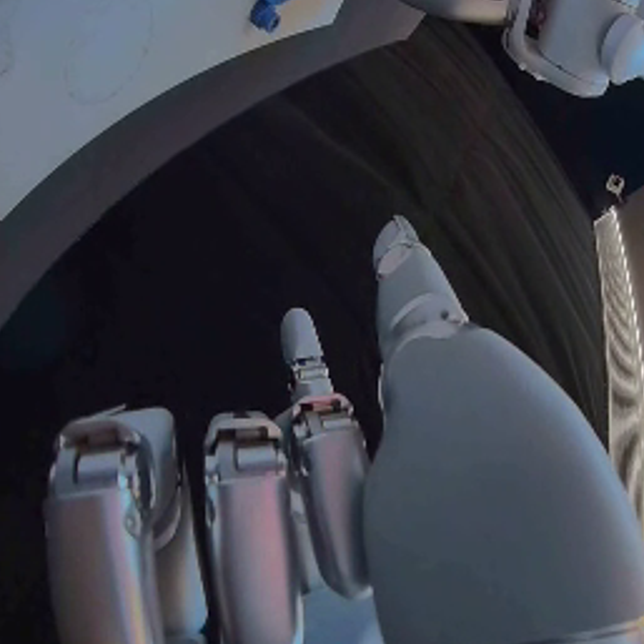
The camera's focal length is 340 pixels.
pixel (602, 141) vs pixel (632, 344) closest: pixel (632, 344)
farther of pixel (156, 121) and pixel (479, 103): pixel (479, 103)
more distant of pixel (565, 136) / pixel (582, 322): pixel (565, 136)
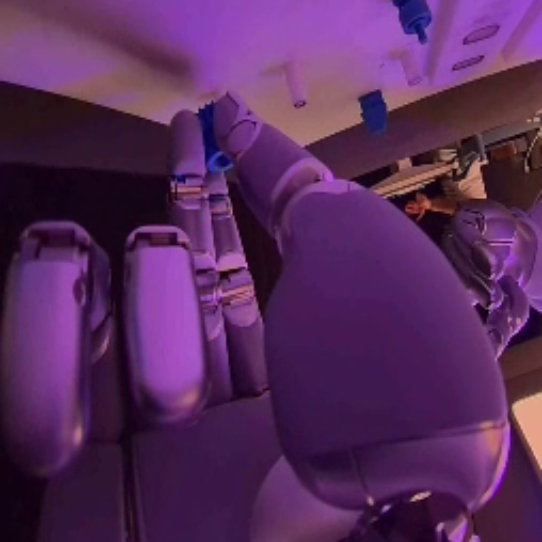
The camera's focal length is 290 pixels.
pixel (45, 144) vs pixel (171, 37) closest: pixel (171, 37)
farther of pixel (282, 107) and pixel (67, 62): pixel (282, 107)
more distant of pixel (511, 24) / pixel (201, 9): pixel (511, 24)
